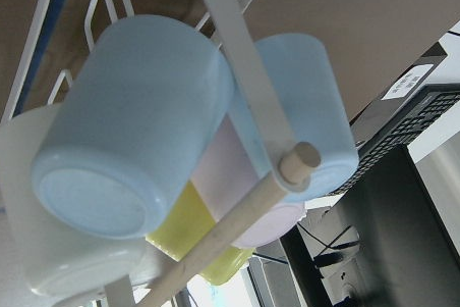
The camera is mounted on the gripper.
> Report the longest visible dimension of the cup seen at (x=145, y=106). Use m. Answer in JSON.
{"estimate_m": 0.101}
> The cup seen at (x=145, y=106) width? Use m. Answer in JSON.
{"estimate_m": 0.060}
